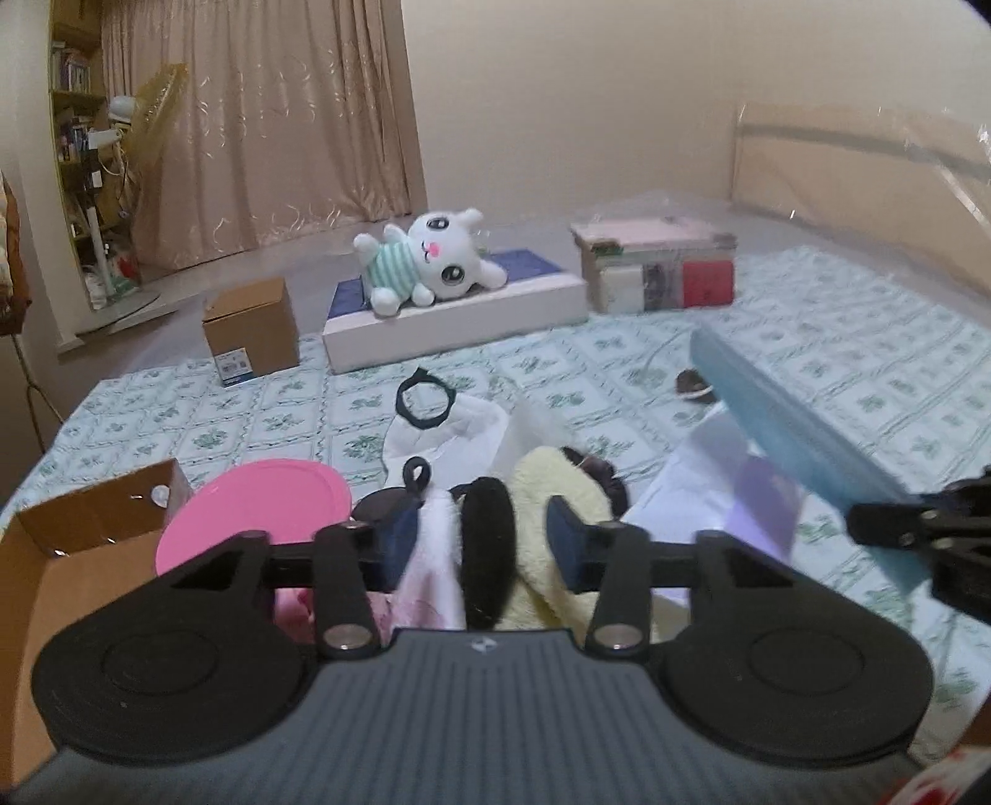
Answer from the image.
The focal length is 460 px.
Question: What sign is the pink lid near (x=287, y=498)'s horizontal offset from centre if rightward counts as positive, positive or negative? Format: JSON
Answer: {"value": "negative"}

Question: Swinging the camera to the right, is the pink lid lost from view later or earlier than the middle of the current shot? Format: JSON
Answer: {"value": "earlier"}

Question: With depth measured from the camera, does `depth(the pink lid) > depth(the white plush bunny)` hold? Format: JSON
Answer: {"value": "no"}

